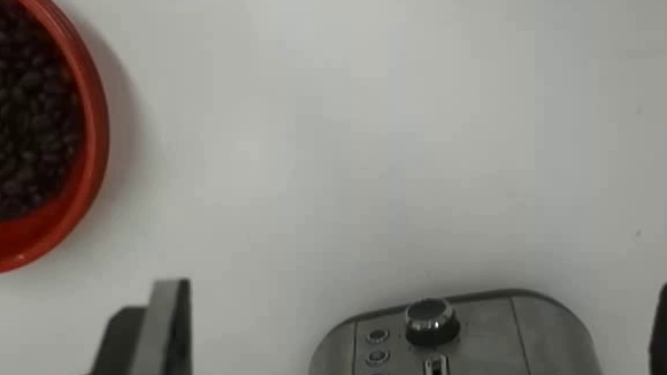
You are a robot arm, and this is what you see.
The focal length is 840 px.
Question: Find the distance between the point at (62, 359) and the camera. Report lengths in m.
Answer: 0.521 m

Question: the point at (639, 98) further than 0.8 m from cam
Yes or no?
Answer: No

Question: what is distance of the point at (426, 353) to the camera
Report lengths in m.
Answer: 0.424 m

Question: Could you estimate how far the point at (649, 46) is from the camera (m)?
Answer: 0.424 m

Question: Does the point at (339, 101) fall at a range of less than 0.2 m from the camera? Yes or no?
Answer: No

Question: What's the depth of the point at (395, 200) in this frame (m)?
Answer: 0.462 m

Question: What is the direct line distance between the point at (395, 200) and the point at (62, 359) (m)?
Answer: 0.237 m

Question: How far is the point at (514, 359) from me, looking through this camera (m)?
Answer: 0.399 m

